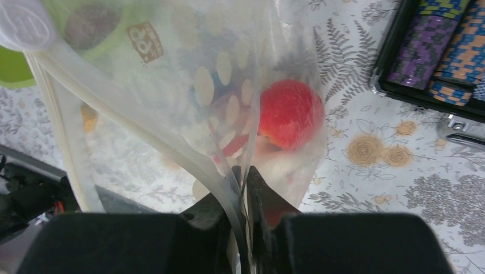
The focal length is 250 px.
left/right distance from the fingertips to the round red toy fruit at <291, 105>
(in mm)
right 55 mm
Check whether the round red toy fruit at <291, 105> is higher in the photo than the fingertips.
yes
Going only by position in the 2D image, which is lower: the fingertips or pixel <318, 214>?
pixel <318, 214>
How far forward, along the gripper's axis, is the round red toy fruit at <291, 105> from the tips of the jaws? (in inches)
roughly 5.3 in
